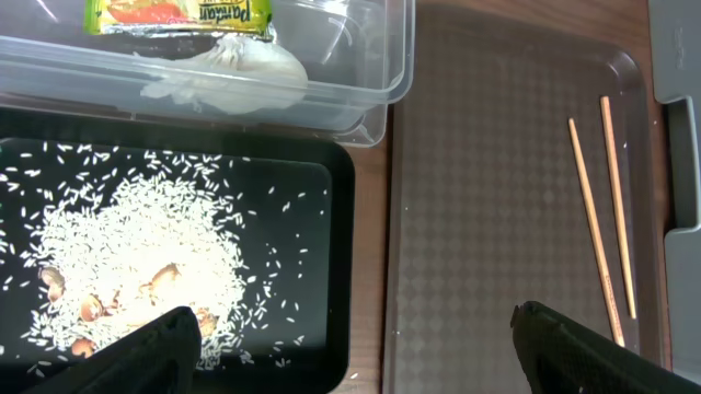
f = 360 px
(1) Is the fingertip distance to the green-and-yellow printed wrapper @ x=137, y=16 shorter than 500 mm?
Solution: yep
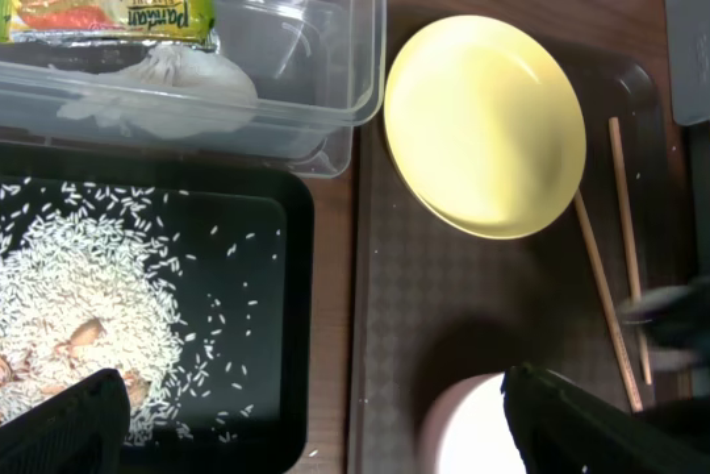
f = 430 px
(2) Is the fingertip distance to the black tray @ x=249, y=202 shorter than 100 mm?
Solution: nope
